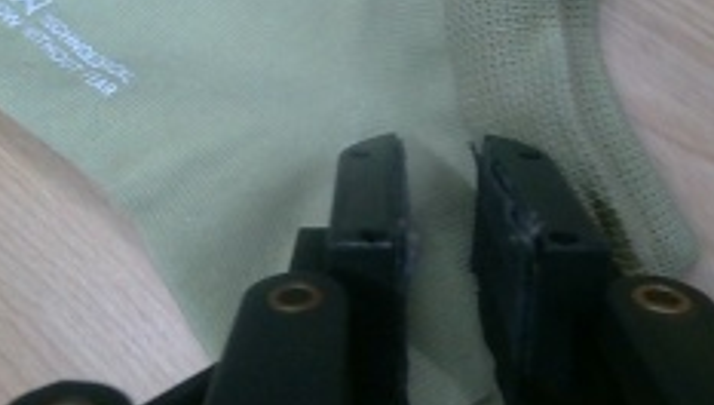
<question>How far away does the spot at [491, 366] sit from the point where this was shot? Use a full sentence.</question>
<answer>The spot at [491, 366] lies at roughly 91 millimetres from the camera.</answer>
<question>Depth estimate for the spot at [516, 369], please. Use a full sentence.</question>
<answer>Seen from the camera, the spot at [516, 369] lies at a depth of 77 millimetres.</answer>
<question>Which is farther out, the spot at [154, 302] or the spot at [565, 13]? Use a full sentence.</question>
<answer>Between the spot at [154, 302] and the spot at [565, 13], the more distant from the lens is the spot at [154, 302].</answer>
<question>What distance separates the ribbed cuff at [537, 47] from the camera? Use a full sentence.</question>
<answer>In this image, the depth of the ribbed cuff at [537, 47] is roughly 92 millimetres.</answer>
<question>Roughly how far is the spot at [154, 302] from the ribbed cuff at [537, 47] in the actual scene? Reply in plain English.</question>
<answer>Straight-line distance, the spot at [154, 302] to the ribbed cuff at [537, 47]: 78 millimetres.</answer>
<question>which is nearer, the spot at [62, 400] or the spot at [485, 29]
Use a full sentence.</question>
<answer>Between the spot at [62, 400] and the spot at [485, 29], the one closer to the camera is the spot at [62, 400].</answer>
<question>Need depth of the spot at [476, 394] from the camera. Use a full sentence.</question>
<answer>The depth of the spot at [476, 394] is 92 millimetres.</answer>
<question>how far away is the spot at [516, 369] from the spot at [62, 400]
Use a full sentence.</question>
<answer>The distance from the spot at [62, 400] to the spot at [516, 369] is 47 millimetres.</answer>
